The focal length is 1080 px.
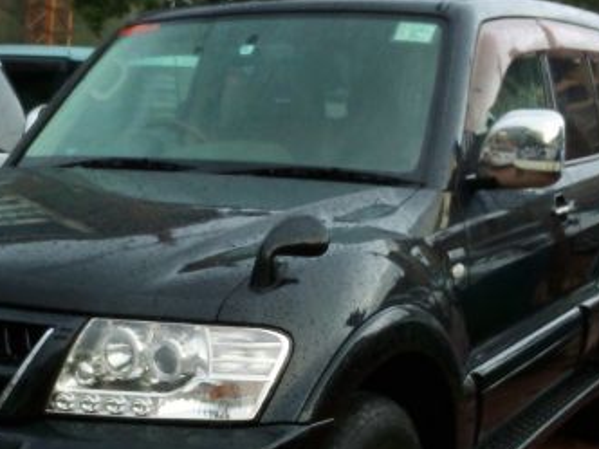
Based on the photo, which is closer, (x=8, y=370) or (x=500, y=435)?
(x=8, y=370)

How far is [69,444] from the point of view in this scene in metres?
2.03

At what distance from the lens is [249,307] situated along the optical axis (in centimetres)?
215

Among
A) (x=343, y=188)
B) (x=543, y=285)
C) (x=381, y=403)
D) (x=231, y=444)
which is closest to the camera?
(x=231, y=444)

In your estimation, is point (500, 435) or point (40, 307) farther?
point (500, 435)

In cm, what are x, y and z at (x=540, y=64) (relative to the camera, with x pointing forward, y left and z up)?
(387, -83, 55)

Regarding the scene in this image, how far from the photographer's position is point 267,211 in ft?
8.65

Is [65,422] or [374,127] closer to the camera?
[65,422]

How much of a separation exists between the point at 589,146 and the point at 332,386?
7.90 feet

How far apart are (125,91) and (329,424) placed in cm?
181

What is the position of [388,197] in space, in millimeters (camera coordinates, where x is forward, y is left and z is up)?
(2854, -230, 67)

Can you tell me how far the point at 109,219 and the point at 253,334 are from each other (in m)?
0.61

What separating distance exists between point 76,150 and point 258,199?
94 cm

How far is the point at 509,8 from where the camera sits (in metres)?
3.72

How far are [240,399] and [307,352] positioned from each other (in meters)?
0.17

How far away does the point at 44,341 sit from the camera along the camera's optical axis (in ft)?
6.91

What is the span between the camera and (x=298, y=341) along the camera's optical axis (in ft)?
7.11

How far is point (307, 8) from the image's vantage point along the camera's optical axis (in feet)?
11.7

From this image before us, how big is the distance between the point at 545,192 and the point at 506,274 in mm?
491

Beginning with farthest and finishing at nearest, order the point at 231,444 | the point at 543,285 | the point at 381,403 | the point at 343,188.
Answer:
the point at 543,285
the point at 343,188
the point at 381,403
the point at 231,444

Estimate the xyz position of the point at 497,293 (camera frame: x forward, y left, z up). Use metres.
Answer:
(3.21, -0.58, -0.21)

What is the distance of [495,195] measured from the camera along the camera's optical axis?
3264 millimetres

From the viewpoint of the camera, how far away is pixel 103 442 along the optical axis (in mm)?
2027
